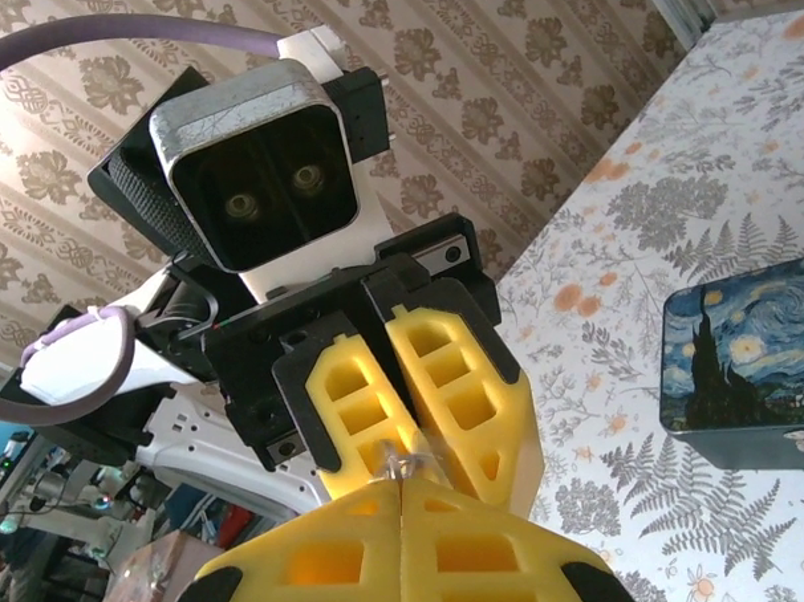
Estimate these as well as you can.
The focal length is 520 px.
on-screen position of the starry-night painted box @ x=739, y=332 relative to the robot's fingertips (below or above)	Above
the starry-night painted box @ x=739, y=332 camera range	0.372 m
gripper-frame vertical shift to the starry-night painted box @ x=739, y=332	0.106 m down
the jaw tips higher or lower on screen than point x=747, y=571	Higher
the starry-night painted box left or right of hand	Right
